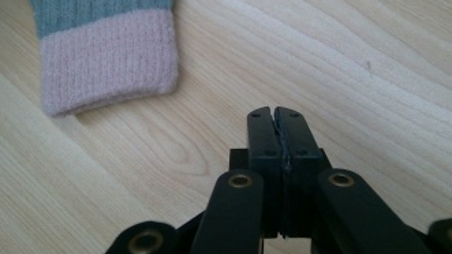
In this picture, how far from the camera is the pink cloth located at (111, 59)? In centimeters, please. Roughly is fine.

17 centimeters.

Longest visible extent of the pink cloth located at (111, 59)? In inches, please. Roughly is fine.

3 inches.

